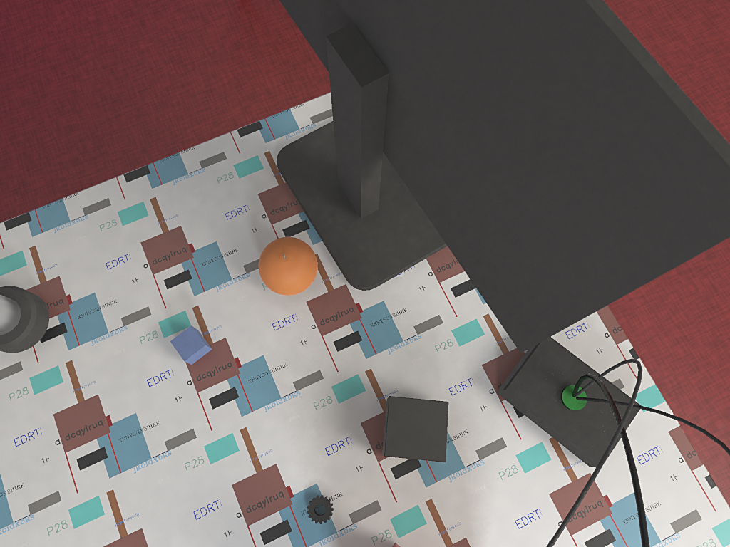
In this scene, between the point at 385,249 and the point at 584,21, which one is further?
the point at 385,249

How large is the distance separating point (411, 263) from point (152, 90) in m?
1.198

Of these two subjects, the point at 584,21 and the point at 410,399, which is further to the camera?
the point at 410,399

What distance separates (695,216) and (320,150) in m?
0.545

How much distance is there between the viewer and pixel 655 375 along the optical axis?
1351 mm

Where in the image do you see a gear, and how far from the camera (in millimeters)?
[315, 514], 599 millimeters

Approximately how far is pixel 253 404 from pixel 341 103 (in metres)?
0.346

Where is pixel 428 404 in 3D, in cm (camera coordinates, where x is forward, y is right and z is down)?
(59.1, 6.6, 13.6)

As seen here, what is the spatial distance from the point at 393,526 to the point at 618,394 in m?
0.282

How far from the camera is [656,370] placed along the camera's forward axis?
53.31 inches

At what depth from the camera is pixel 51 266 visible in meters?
0.688

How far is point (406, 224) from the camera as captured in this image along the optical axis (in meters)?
0.696

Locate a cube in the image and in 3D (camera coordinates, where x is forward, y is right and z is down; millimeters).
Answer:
[191,345], at (633, -194, 80)

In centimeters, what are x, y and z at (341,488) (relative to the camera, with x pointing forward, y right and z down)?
(61.8, -2.6, 23.5)

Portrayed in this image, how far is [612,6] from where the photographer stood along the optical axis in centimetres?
165.6

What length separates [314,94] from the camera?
1.565 meters

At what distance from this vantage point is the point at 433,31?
0.349 m

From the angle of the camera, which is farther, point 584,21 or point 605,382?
point 605,382

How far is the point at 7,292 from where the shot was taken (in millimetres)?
642
